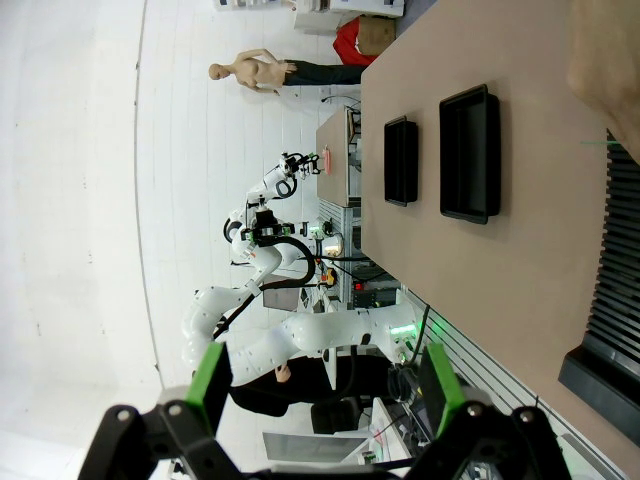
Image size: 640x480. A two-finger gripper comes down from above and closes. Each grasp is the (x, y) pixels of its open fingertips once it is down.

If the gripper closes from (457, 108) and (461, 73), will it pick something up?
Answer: No

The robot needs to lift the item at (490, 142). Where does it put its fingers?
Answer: [[466, 83], [467, 119]]

